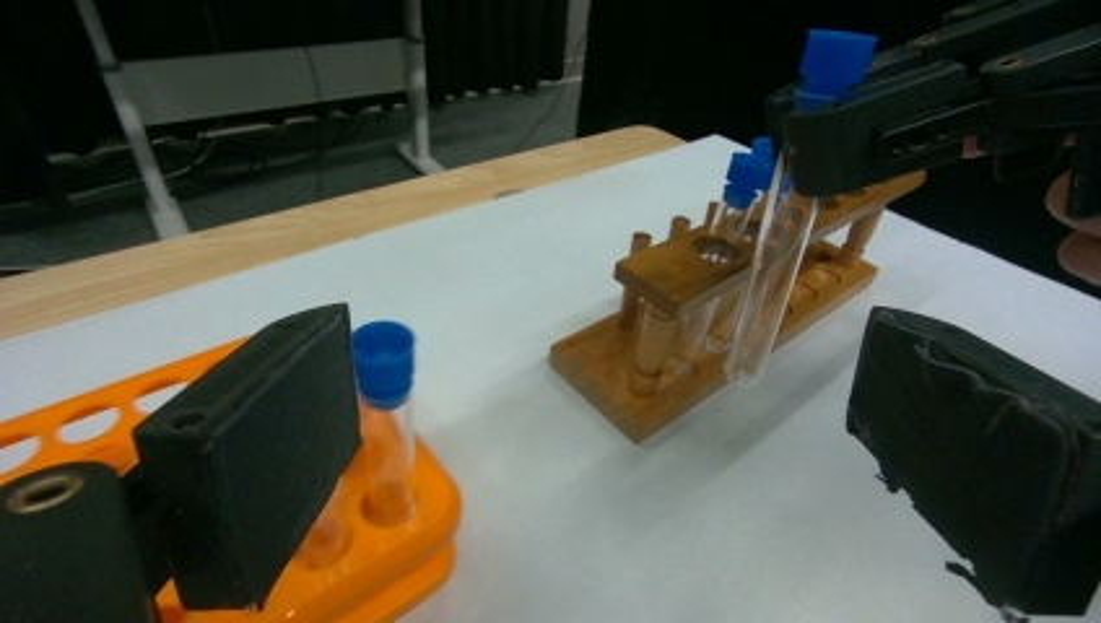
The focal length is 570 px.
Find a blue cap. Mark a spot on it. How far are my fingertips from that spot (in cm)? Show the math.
Where the fingertips would meet: at (598, 349), depth: about 11.4 cm
Blue cap: at (380, 338), depth: about 14.1 cm
Ahead = object depth - fingertip depth = 14.1 - 11.4 = 2.7 cm
Right of the fingertips: about -5.2 cm
Down from the fingertips: about -0.1 cm
Total distance = sqrt(ahead^2 + right^2 + down^2) = sqrt(2.7^2 + (-5.2)^2 + (-0.1)^2) = 5.9 cm
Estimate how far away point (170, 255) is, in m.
0.386
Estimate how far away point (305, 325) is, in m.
0.083
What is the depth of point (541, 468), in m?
0.254
